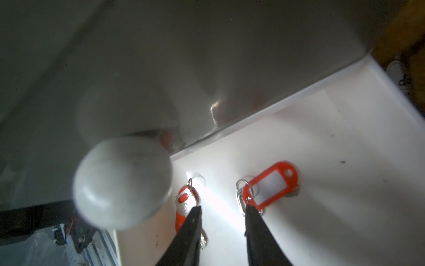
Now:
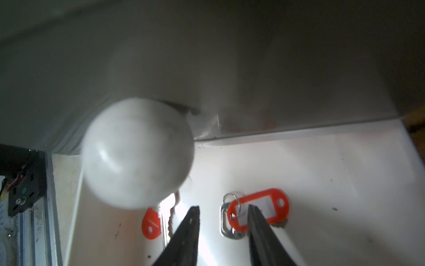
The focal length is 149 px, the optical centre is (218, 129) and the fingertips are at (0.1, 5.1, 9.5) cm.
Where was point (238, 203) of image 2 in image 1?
[249, 186]
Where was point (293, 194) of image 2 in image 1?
[299, 161]
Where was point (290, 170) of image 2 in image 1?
[290, 137]
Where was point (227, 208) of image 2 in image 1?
[242, 193]
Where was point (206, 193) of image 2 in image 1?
[221, 186]
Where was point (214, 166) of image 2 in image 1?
[221, 159]
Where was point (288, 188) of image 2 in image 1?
[293, 156]
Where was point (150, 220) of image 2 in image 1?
[180, 224]
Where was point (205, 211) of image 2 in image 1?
[225, 202]
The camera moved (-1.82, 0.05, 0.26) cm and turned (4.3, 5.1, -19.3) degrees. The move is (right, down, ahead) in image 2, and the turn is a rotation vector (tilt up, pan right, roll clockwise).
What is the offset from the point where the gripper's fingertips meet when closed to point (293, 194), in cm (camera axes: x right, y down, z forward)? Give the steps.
In image 1: (299, 161)
Lens distortion: small
With the camera's turn undone = (299, 161) rotated by (-4.3, -5.1, 19.3) degrees = (268, 194)
Shift in x = 268 - 293 = -25 px
Pixels from centre = 268 - 218 = 50 px
Depth = (focal length * move right - pixels from centre * move ahead) / shift = (149 * (-1.82) - 50 * 0.26) / (-25) = (-271.18 - 13) / (-25) = -284.18 / (-25) = 11.4 cm
Right of the camera ≈ 5.7 cm
Down from the camera ≈ 4.6 cm
From the fingertips = (right, down, depth) - fingertips = (5.7, 4.6, 11.4) - (0.1, 5.1, 9.5) = (5.6, -0.5, 1.9) cm
If I closed now, would that point be between the fingertips? no
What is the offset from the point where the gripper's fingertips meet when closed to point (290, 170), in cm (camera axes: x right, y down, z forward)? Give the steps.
In image 1: (290, 137)
Lens distortion: small
With the camera's turn undone = (290, 137) rotated by (-4.3, -5.1, 19.3) degrees = (267, 168)
Shift in x = 267 - 290 = -23 px
Pixels from centre = 267 - 218 = 49 px
Depth = (focal length * move right - pixels from centre * move ahead) / shift = (149 * (-1.82) - 49 * 0.26) / (-23) = (-271.18 - 12.74) / (-23) = -283.92 / (-23) = 12.3 cm
Right of the camera ≈ 5.9 cm
Down from the camera ≈ 3.1 cm
From the fingertips = (right, down, depth) - fingertips = (5.9, 3.1, 12.3) - (0.1, 5.1, 9.5) = (5.8, -2.0, 2.8) cm
If I closed now, would that point be between the fingertips? no
